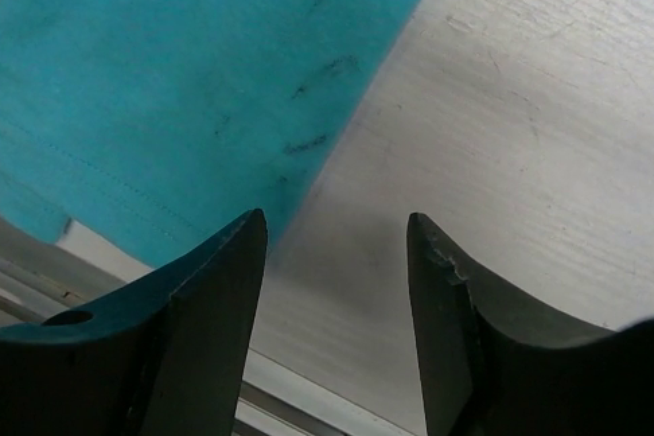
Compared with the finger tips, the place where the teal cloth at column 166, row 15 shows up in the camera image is higher.
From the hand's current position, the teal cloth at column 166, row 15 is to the left.
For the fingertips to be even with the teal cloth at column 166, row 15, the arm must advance 5 centimeters.
